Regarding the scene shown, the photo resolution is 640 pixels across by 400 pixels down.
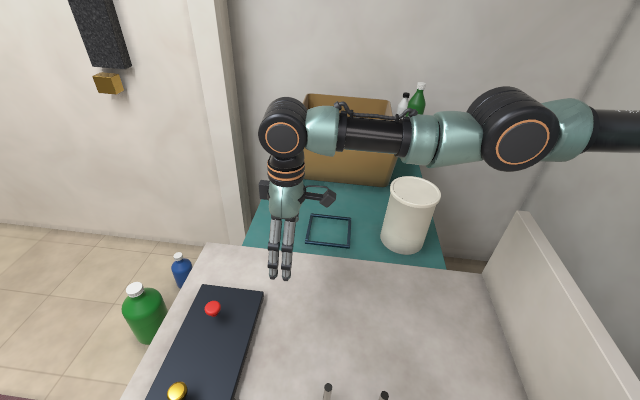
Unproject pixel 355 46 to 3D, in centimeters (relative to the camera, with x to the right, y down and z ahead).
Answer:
(14.7, -63.6, 131.0)

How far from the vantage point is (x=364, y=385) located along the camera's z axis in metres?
0.525

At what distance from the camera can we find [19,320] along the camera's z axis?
1.515 m

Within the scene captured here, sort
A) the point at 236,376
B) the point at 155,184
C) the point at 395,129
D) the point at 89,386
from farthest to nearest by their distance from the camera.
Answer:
the point at 155,184
the point at 89,386
the point at 236,376
the point at 395,129

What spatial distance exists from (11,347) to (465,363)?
188.1cm

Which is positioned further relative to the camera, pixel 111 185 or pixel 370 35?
pixel 111 185

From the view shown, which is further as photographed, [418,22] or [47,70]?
[47,70]

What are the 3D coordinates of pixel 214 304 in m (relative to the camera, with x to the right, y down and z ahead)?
(-0.192, 0.190, 0.575)

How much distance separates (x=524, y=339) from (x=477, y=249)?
1.493 m

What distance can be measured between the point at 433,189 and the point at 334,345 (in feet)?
1.336

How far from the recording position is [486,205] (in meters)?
1.713

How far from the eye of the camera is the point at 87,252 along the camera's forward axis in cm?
186.6

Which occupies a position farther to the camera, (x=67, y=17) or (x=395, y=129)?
(x=67, y=17)

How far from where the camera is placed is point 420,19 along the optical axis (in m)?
1.227

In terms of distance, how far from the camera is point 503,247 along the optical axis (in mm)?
644

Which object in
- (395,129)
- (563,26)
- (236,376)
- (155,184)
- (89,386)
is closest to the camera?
(395,129)

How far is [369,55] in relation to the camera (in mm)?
1325

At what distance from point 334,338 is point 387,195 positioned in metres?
0.508

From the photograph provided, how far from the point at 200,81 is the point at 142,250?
113.7cm

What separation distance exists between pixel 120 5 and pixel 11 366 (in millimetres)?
1555

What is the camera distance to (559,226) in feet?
4.549

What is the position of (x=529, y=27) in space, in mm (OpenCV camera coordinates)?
(797, -656, 1203)

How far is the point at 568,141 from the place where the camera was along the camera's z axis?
41.1cm
